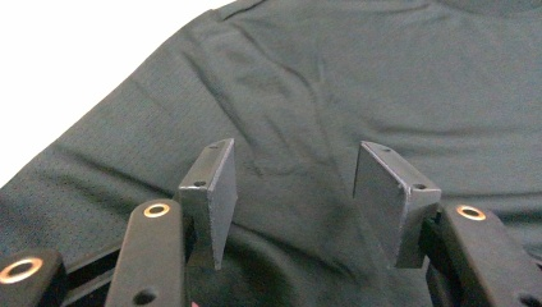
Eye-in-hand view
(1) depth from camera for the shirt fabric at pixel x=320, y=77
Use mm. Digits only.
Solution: 154
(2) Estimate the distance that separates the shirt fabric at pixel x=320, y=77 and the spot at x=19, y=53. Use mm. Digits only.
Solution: 159
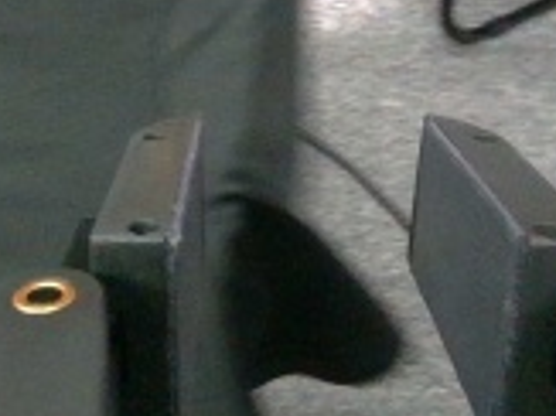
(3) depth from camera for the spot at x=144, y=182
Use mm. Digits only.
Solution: 84
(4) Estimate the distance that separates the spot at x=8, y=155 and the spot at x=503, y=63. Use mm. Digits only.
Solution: 957
